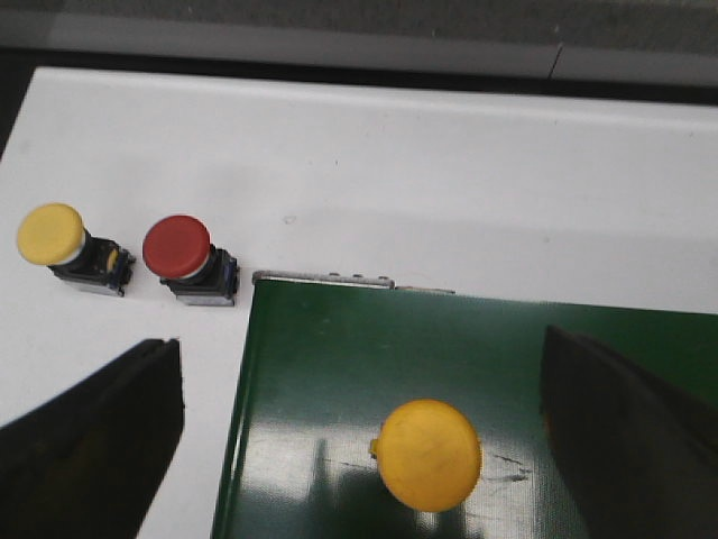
Query: Using depth, how far is the surface at (287, 228) from the surface at (605, 179), in cm?
Result: 22.8 centimetres.
Query: Using depth, how far is the surface at (433, 499) from the surface at (376, 400), in cm?
Result: 10.1 centimetres.
Query: Using depth, how far is the surface at (304, 253) from the surface at (627, 182), in cm?
Result: 23.3 centimetres.
Query: Checking: how far is the surface at (287, 228) from my camera right now, in cm?
Result: 39.5 centimetres.
Query: What's the distance from my viewpoint to the surface at (376, 400), in cm?
Result: 28.1 centimetres.
Query: What is the depth value of the surface at (627, 182), in cm?
Result: 39.4 centimetres.
